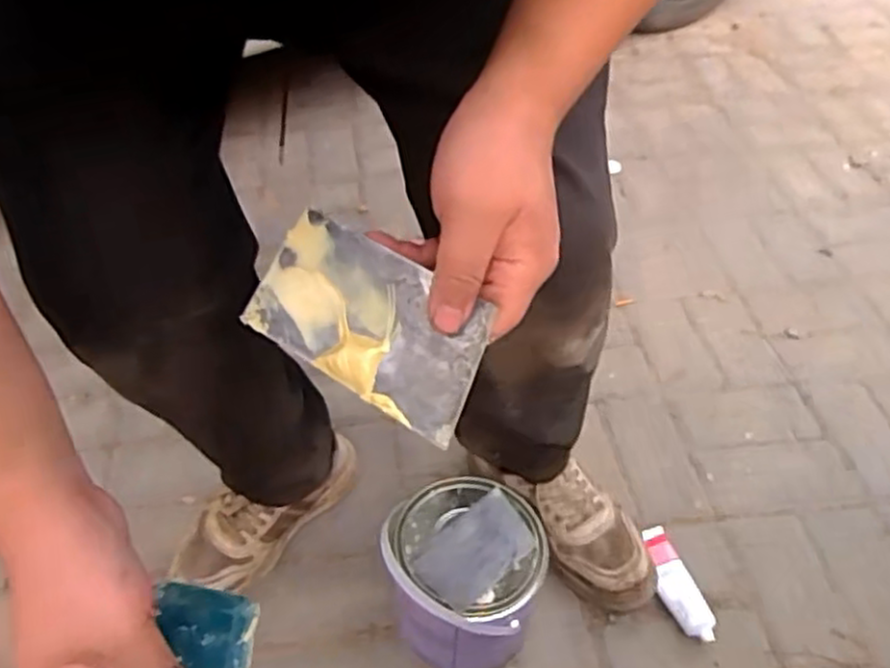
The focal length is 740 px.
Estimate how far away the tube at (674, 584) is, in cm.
87.7
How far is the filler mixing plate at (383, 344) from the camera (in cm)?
39.4
